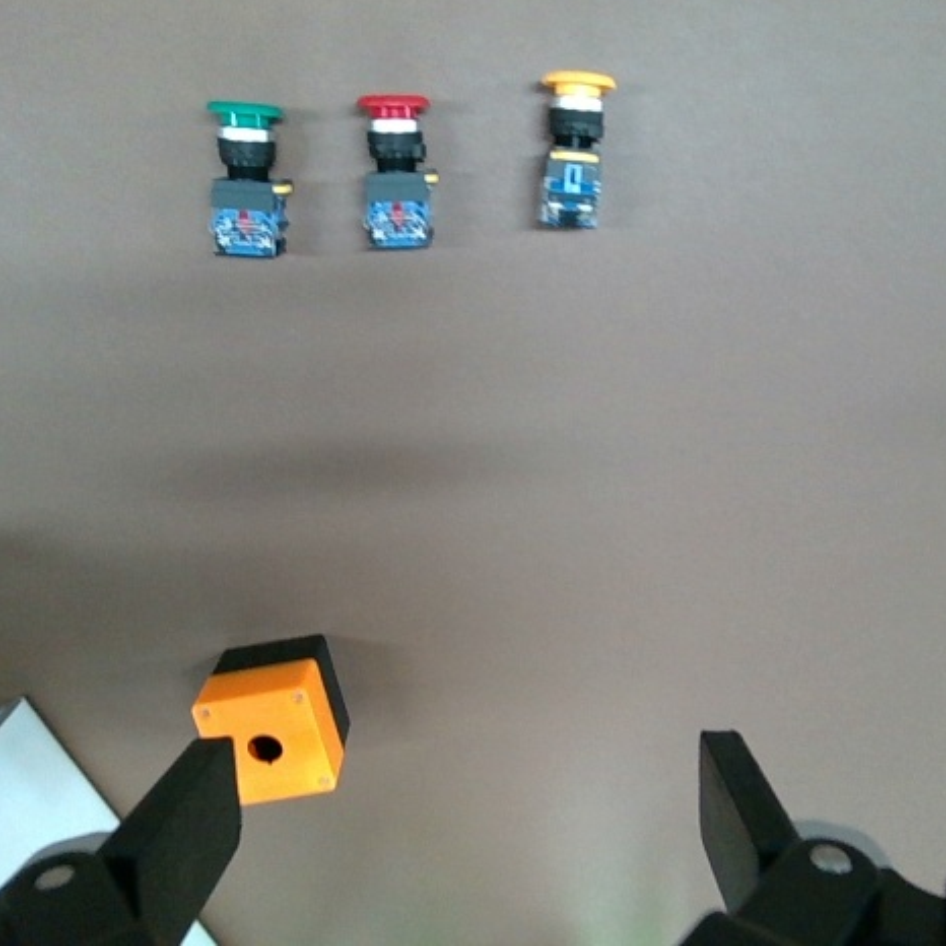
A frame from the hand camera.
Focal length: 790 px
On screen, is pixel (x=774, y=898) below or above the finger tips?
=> Below.
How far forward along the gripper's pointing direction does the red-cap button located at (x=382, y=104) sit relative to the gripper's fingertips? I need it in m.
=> 0.262
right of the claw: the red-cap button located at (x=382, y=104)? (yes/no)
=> No.
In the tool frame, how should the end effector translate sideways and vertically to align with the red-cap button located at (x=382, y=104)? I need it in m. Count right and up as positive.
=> (-0.057, 0.213)
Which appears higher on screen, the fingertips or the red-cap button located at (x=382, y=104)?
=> The red-cap button located at (x=382, y=104).
